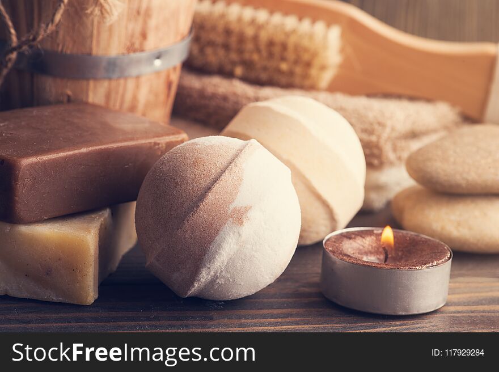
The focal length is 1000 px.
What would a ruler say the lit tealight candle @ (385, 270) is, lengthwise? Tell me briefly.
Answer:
Maybe 41 mm.
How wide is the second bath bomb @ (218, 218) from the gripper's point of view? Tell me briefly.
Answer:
Something like 53 mm.
